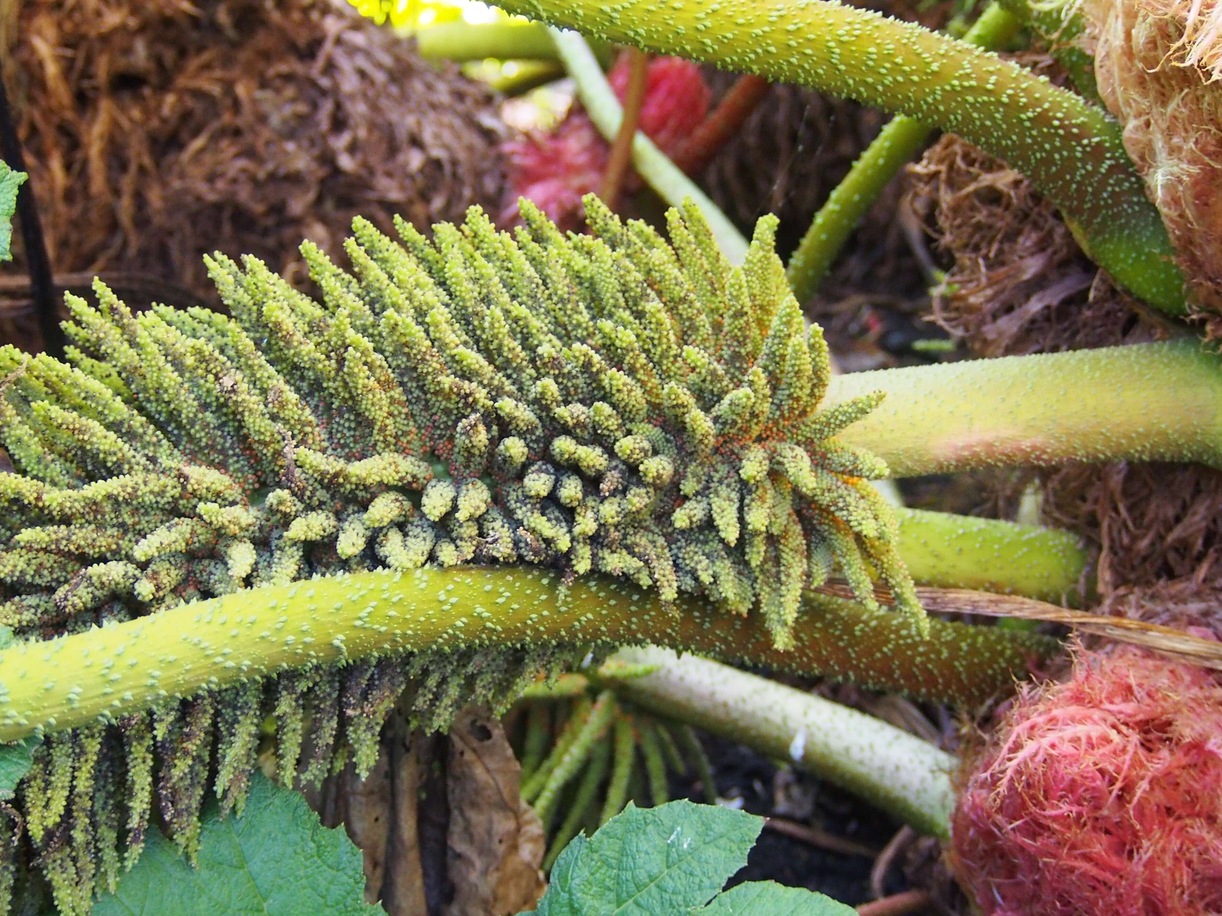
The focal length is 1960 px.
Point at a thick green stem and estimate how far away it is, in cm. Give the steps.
Pixel: (802, 734)
Edges: (621, 659), (952, 797)
Size in the image = sqrt((952 - 621)**2 + (797 - 659)**2) = 359 px
Physical size ~ 16.6 cm
Distance = focal length * physical size / size in the image = 1960 * 16.6 / 359 = 90.6 cm
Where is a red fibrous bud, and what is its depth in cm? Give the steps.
Pixel: (588, 148)
Edges: (499, 215), (702, 76)
Size in the image = sqrt((702 - 499)**2 + (215 - 76)**2) = 246 px
Physical size ~ 13.5 cm
Distance = focal length * physical size / size in the image = 1960 * 13.5 / 246 = 107.6 cm
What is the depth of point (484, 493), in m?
0.723
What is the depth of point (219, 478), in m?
0.711
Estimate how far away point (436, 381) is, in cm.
72.1
